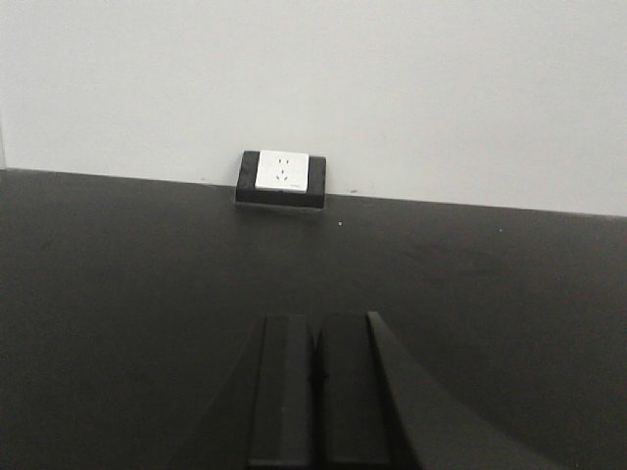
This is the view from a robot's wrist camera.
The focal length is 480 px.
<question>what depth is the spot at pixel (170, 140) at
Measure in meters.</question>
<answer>The camera is 0.849 meters from the spot at pixel (170, 140).</answer>
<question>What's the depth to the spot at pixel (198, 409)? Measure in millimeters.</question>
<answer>351 millimeters, roughly.</answer>
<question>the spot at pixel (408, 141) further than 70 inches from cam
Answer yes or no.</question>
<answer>no</answer>
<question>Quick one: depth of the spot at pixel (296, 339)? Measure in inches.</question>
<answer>Roughly 4.0 inches from the viewpoint.</answer>
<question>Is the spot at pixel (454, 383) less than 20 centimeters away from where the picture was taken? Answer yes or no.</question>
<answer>no</answer>
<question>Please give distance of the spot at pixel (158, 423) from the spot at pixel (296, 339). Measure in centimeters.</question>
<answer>Looks like 28.0 centimeters.</answer>
